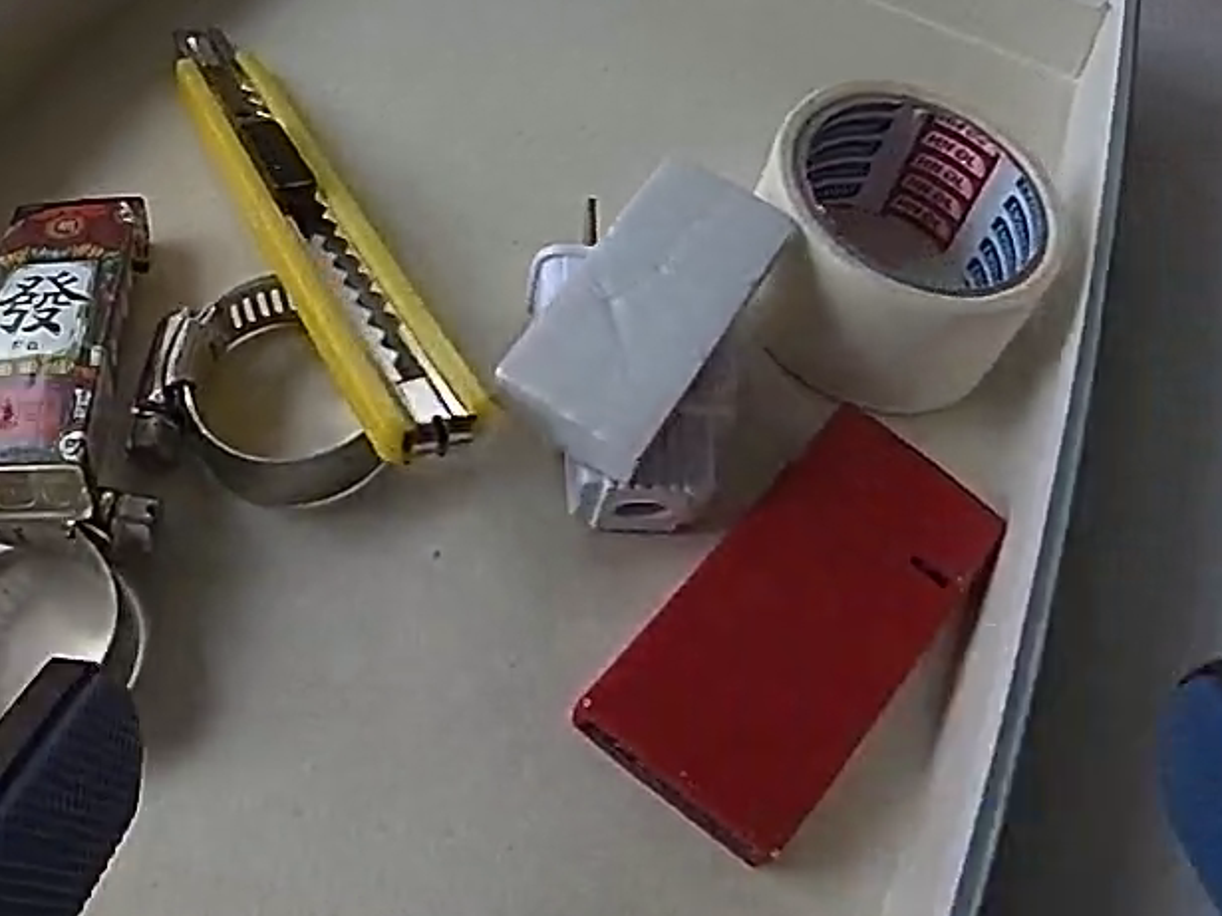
Tell me the distance between the camera and the yellow box cutter located at column 322, row 241. [mm]

180 millimetres

So how far is the yellow box cutter located at column 322, row 241 from the tray located at column 1085, row 281, in mm?

119 millimetres

Is the red card case located at column 787, row 658's width under 71 millimetres? Write 1 for yes and 0 for no.

1

What's the camera depth reading for the red card case located at column 787, row 658, in mm?

162 millimetres

